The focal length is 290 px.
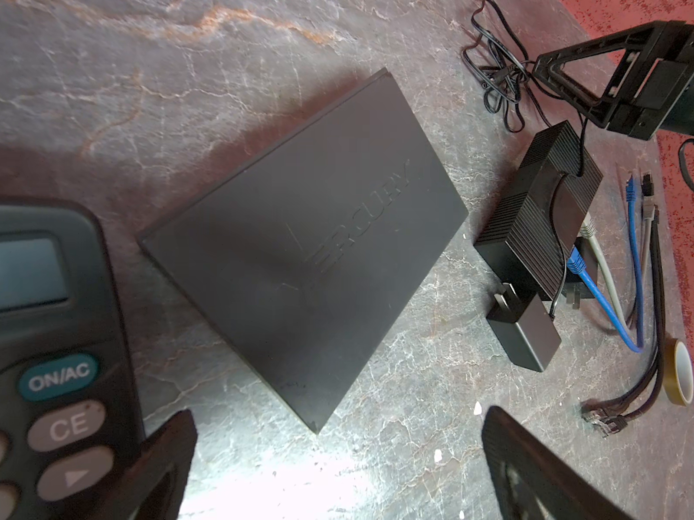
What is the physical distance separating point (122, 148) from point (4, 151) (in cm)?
3.5

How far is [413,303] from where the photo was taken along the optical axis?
0.20 meters

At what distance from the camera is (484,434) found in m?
0.10

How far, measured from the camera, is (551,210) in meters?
0.25

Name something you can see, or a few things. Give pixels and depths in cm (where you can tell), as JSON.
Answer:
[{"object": "calculator", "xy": [16, 360], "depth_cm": 7.9}, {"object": "blue cable", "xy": [577, 264]}]

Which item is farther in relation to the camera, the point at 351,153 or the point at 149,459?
the point at 351,153

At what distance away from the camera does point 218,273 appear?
11.1cm

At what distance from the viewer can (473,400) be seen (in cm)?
22.0

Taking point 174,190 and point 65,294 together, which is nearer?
point 65,294

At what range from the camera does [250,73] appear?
156mm

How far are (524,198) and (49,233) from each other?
278 mm

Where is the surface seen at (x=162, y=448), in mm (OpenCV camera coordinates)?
(-50, 47, 77)

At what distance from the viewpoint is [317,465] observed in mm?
150

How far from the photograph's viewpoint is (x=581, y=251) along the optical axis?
293mm

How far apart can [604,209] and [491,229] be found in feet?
0.96

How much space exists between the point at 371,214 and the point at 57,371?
132mm

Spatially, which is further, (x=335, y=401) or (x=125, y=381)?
(x=335, y=401)

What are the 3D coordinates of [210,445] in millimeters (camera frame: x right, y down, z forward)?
(-59, 75, 125)
